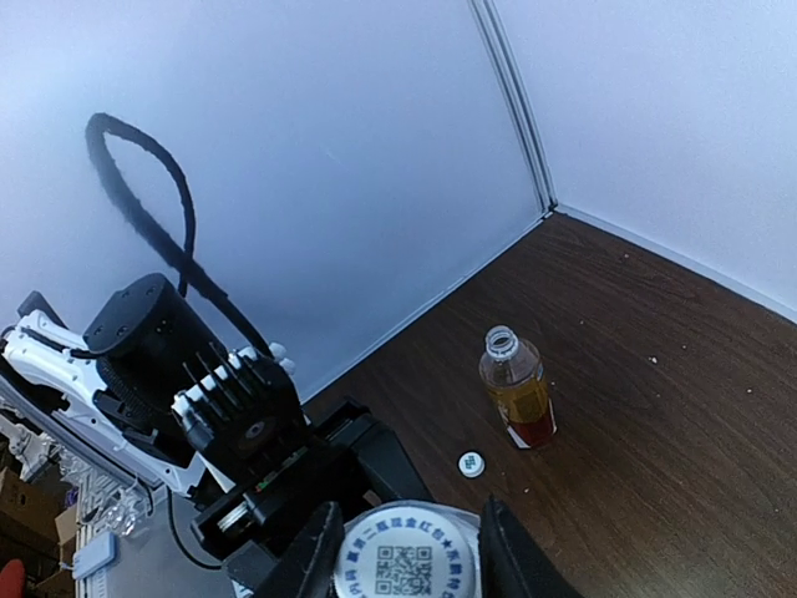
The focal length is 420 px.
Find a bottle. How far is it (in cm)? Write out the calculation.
Position in the image: (511, 366)
Edges: (491, 395), (544, 377)
Size in pixels = sqrt((544 - 491)**2 + (395 - 377)**2) = 56 px
Physical size ~ 5.7 cm
Distance = focal length * physical size / size in pixels = 420 * 5.7 / 56 = 42.8 cm
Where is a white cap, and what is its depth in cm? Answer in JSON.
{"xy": [405, 551], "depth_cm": 7.4}
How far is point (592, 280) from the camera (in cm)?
63.0
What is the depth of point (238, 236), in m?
0.59
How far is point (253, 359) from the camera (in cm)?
11.6
